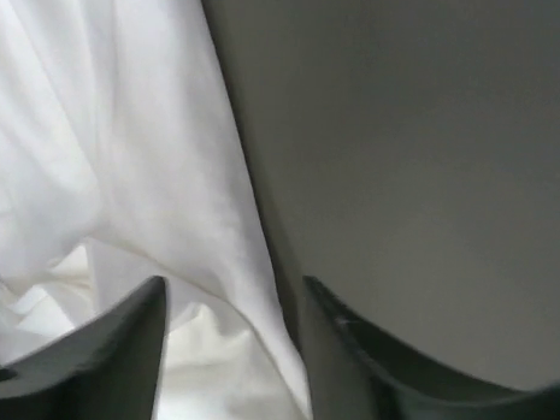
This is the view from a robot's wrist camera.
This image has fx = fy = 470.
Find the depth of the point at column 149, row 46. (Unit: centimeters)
21 cm

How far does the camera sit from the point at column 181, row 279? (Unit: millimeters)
222 mm

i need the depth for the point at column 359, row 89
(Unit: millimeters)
200 mm

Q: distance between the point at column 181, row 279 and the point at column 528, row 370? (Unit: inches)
6 in

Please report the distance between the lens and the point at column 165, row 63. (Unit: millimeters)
210 mm

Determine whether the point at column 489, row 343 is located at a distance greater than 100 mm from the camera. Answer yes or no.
yes

